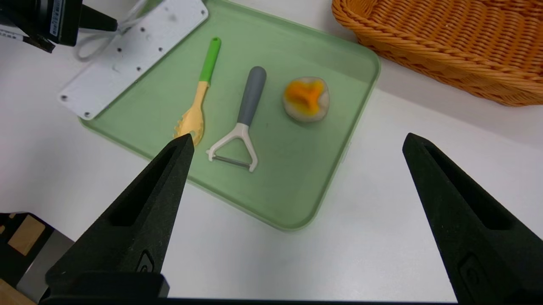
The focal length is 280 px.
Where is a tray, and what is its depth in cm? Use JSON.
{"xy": [278, 193], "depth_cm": 34.9}
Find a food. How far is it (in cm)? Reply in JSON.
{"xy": [306, 96], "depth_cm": 33.0}
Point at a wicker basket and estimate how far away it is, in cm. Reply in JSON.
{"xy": [468, 41], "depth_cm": 35.7}
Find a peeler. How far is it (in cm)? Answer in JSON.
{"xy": [257, 74], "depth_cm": 37.1}
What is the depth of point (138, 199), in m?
0.084
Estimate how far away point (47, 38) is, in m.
0.249
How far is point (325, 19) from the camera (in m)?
0.407
